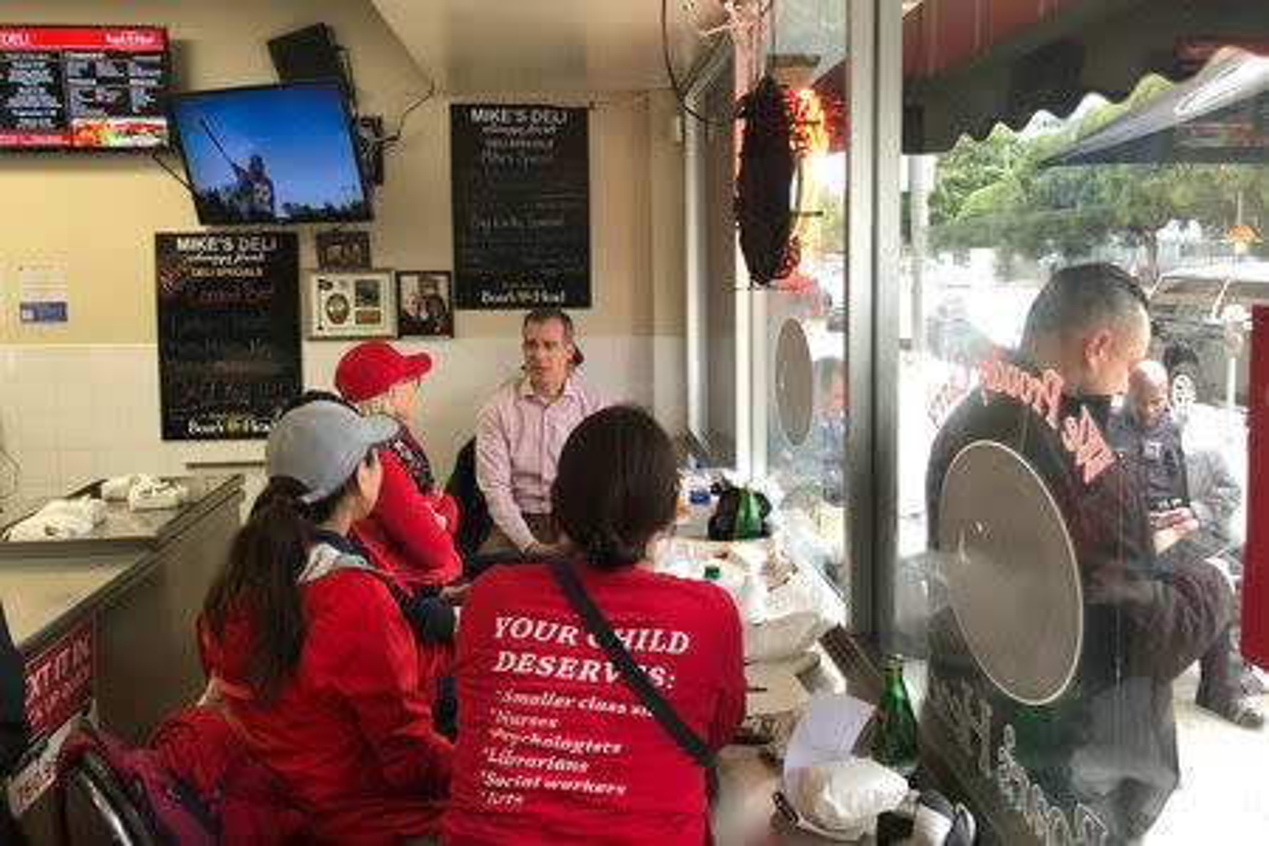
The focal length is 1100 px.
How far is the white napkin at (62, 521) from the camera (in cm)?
308.4
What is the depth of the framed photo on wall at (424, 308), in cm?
503.9
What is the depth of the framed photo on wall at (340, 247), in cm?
493.4
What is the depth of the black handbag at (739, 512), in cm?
293.4
